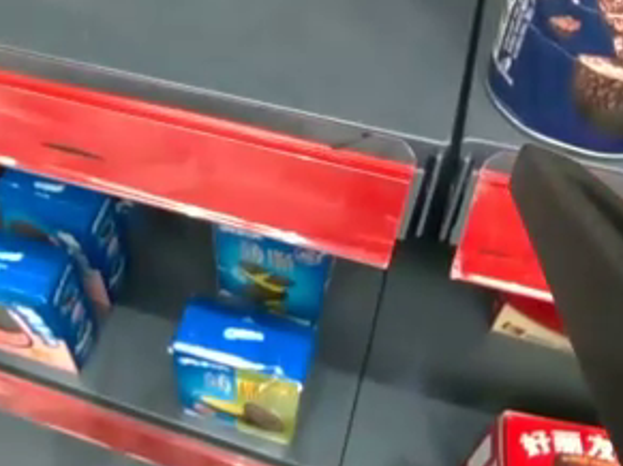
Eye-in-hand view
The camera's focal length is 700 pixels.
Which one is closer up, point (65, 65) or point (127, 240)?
That would be point (65, 65).
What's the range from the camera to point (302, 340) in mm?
Depth: 495 mm.
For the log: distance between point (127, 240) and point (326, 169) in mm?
approx 413 mm
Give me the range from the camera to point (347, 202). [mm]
It's about 247 mm away.
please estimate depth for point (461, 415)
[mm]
About 584 mm from the camera.
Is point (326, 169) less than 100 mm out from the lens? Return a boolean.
False
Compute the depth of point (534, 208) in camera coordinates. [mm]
122 mm, roughly.
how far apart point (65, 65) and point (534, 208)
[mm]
194 mm
